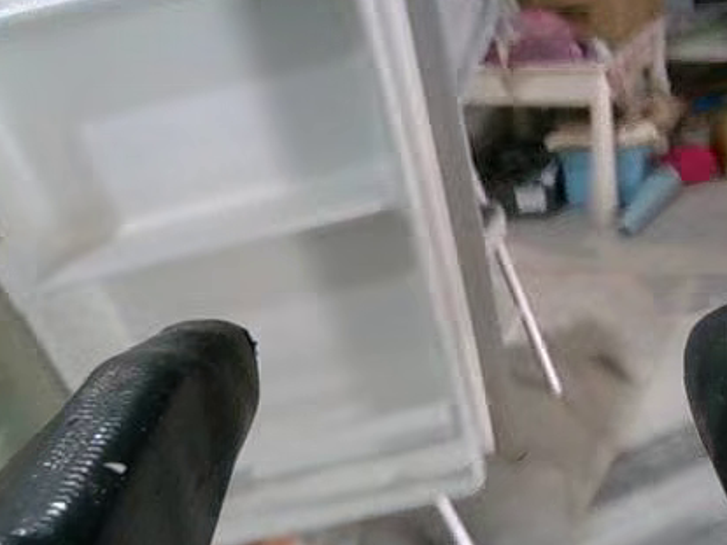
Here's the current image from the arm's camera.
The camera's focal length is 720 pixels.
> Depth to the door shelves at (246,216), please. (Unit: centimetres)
around 64.4 cm
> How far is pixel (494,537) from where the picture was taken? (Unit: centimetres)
around 102.8 cm
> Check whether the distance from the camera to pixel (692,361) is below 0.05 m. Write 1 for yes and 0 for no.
0
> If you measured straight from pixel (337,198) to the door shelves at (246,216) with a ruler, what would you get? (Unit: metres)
around 0.083 m
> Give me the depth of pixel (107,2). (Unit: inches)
around 22.1 in
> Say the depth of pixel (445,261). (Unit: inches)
around 24.3 in
